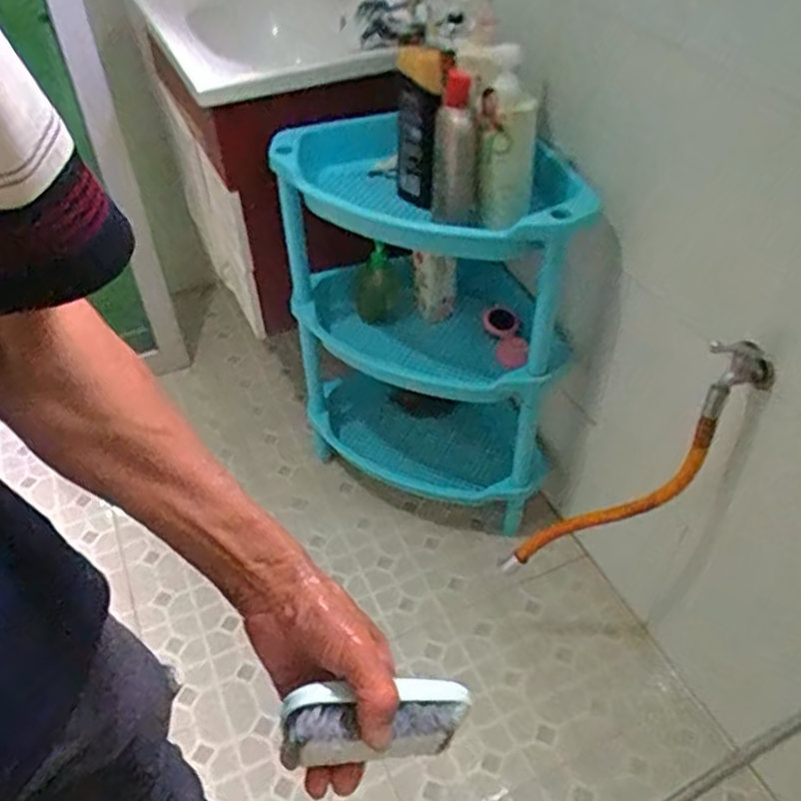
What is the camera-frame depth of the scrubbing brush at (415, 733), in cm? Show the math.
Edge pixels: (280, 723), (471, 704)
Actual span across the line of sight ≈ 12.0 cm
Span in the image = √((471 - 280)² + (723 - 704)²) = 192 px
Focal length ≈ 730 px
Distance from the camera = focal length × actual span / span in the image = 730 × 12.0 / 192 = 45.6 cm
